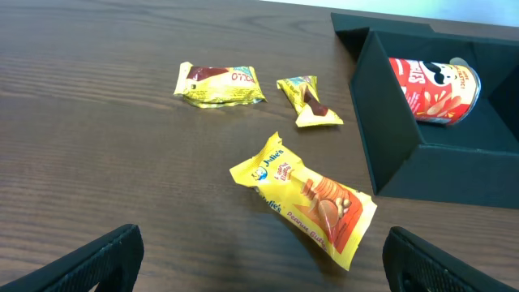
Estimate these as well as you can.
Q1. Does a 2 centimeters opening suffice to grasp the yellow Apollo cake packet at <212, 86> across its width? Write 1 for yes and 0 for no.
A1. 0

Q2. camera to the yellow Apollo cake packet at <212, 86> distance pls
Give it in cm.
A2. 29.9 centimeters

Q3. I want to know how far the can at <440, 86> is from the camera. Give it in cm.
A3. 27.1 centimeters

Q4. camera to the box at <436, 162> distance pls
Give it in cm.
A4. 20.5 centimeters

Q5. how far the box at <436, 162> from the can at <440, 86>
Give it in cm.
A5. 11.1 centimeters

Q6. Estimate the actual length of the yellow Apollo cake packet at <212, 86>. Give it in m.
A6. 0.095 meters

